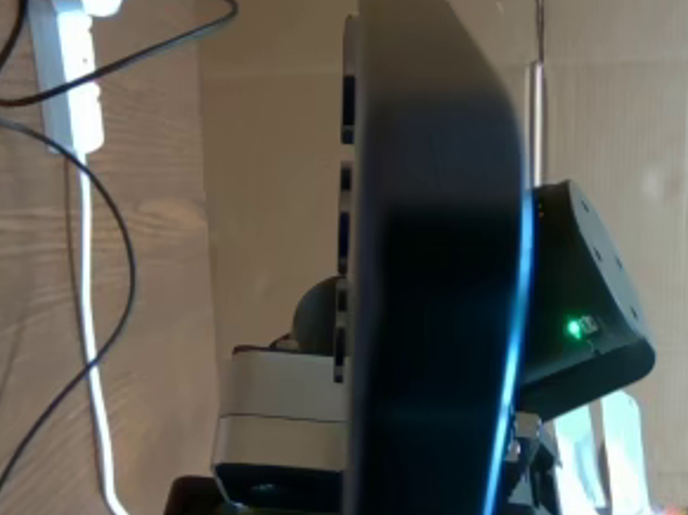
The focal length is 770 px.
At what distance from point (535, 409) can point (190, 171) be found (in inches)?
30.93

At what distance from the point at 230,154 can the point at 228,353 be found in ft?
0.904

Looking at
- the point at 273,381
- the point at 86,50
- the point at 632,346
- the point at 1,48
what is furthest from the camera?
the point at 86,50

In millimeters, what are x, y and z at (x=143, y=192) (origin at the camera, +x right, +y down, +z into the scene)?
(-210, -67, 819)

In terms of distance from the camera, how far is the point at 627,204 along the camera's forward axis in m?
1.011

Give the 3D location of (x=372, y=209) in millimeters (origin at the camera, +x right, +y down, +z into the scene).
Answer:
(2, -3, 48)

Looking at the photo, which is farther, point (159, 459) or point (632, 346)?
point (159, 459)

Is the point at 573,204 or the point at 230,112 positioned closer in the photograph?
the point at 573,204

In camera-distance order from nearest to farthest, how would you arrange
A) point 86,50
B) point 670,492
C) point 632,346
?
point 632,346
point 86,50
point 670,492

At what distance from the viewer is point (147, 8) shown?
85.0 cm

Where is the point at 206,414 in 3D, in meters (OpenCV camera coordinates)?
(-0.182, 0.210, 1.014)

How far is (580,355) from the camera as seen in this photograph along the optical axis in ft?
0.783

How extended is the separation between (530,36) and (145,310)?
59.4cm

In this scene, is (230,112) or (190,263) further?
(230,112)

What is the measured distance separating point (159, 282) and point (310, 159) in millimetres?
295

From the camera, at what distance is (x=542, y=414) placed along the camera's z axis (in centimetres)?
26.5

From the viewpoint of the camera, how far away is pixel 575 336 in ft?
0.762

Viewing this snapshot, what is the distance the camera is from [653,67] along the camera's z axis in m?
0.993

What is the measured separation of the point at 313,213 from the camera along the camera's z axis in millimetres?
1053

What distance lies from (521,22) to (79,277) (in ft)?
2.142

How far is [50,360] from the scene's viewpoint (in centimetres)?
60.1

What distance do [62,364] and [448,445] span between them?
0.619m

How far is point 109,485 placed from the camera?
68.4cm
